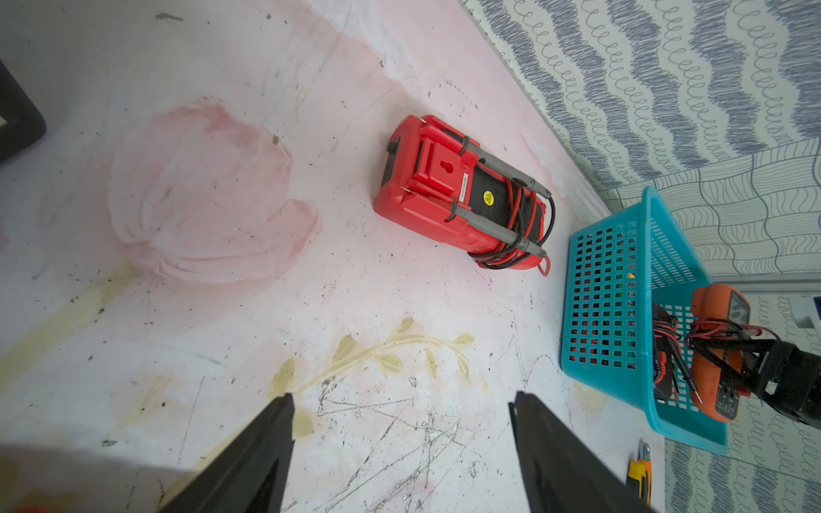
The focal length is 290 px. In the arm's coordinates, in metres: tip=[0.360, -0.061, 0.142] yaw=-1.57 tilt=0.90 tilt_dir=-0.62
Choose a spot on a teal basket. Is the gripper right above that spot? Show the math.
Teal basket: at (634, 264)
Spot straight below the gripper: (296, 364)
Error right in the picture ≈ 0.355 m
Error up in the picture ≈ 0.085 m
Picture right, in the arm's axes = (cos(yaw), sin(yaw)) = (cos(-1.57), sin(-1.57)) = (0.001, -1.000)
Picture up, in the arm's axes = (-sin(yaw), cos(yaw)) = (1.000, 0.001)
Move = error right * picture right + error up * picture up = 0.355 * (0.001, -1.000) + 0.085 * (1.000, 0.001) = (0.085, -0.355) m
Target = tip + move = (0.360, -0.061) + (0.085, -0.355) = (0.445, -0.416) m
Length of the move = sqrt(0.085^2 + (-0.355)^2) = 0.365 m
Lined up (within 0.02 m)? 0.365 >= 0.02, so no
